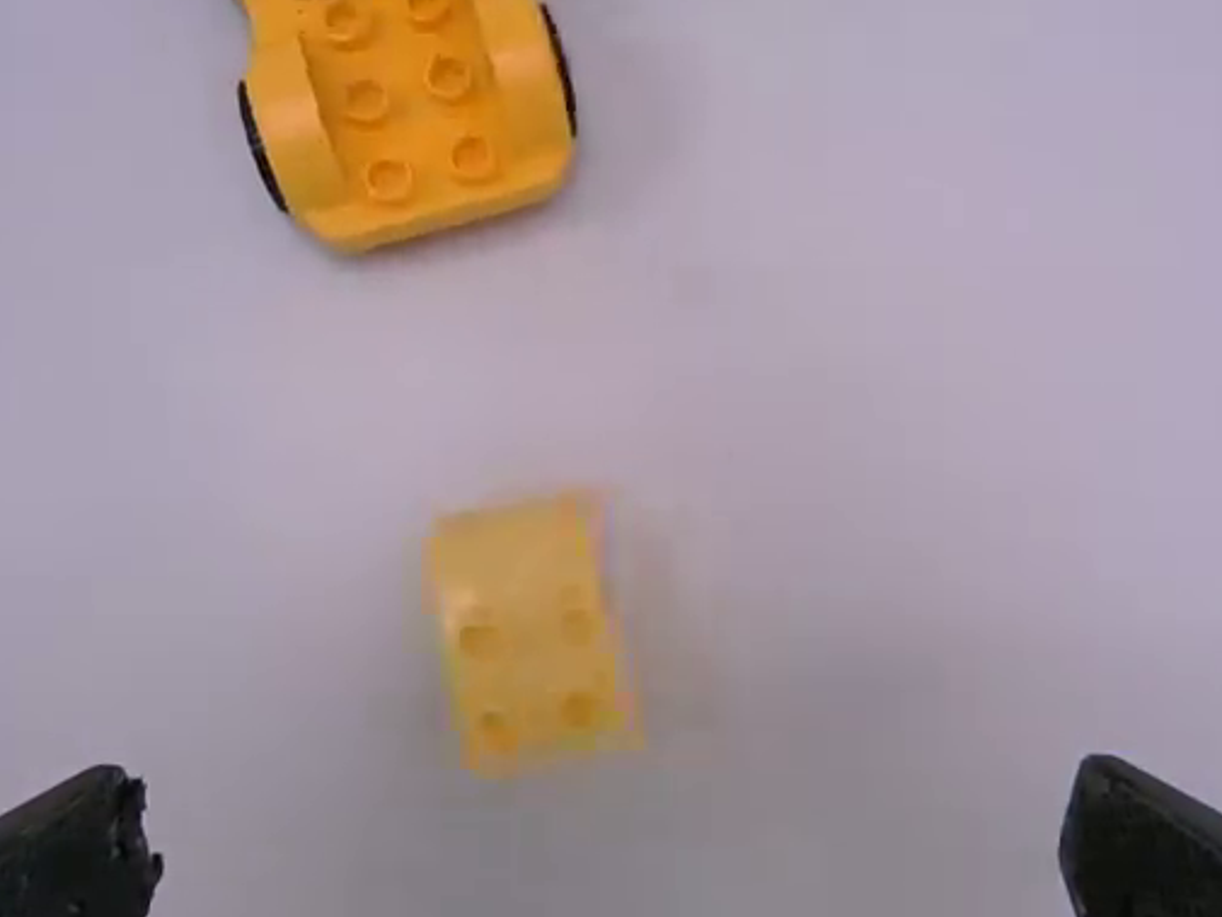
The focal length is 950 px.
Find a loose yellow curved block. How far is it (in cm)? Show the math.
Position in the image: (528, 632)
Edge pixels: (505, 507), (555, 759)
Size in pixels = √((555 − 505)² + (759 − 507)²) = 257 px
Physical size ≈ 4.8 cm
Depth = focal length × physical size ÷ size in pixels = 950 × 4.8 ÷ 257 = 17.7 cm
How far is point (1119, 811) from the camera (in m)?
0.09
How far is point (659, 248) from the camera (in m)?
0.20
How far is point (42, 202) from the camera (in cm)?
19.5
